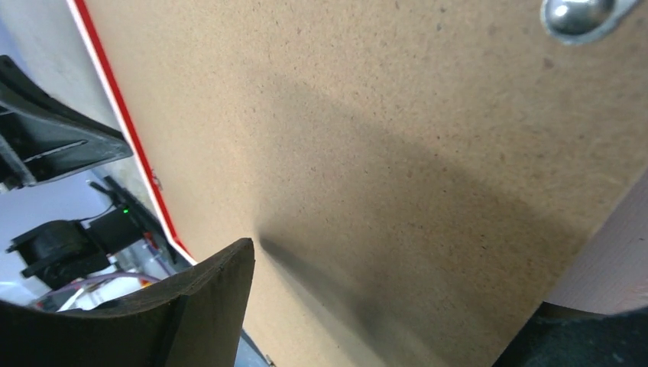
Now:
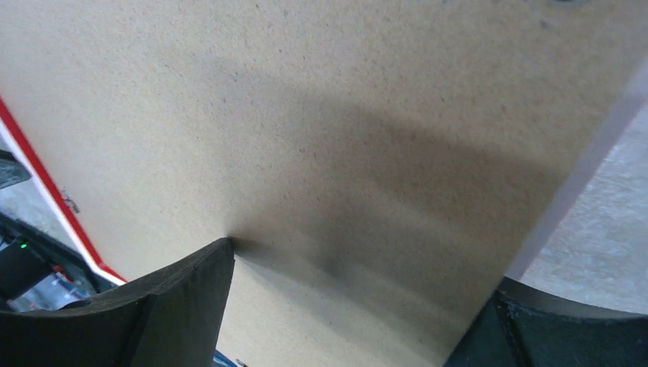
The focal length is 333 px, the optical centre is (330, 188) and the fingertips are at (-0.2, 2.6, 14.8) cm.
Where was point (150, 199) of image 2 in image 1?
[205, 189]
